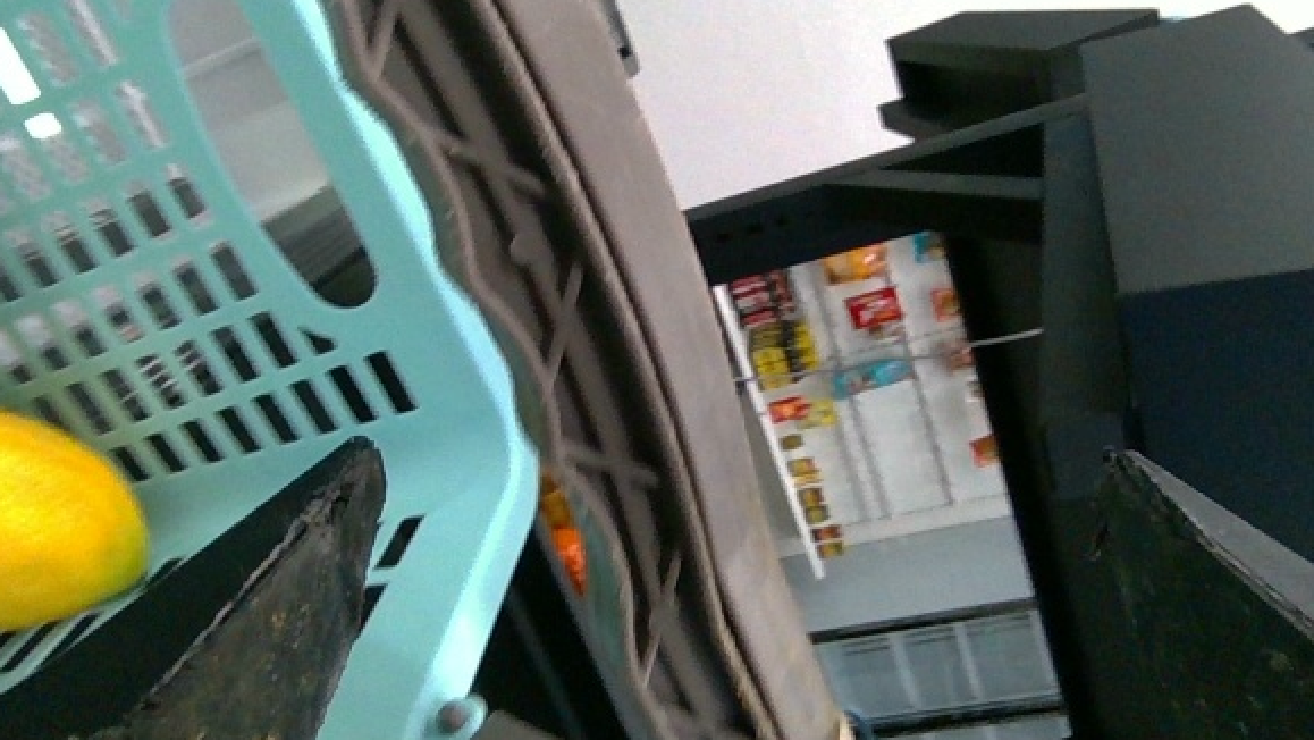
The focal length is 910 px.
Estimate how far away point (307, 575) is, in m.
0.082
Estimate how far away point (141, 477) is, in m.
0.330
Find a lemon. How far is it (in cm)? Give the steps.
Position in the image: (14, 525)
Edges: (41, 421), (41, 625)
Size in the image = 625 - 421 = 204 px
True size ≈ 6.3 cm
Distance = focal length * true size / size in the image = 910 * 6.3 / 204 = 28.1 cm
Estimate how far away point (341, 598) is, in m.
0.090
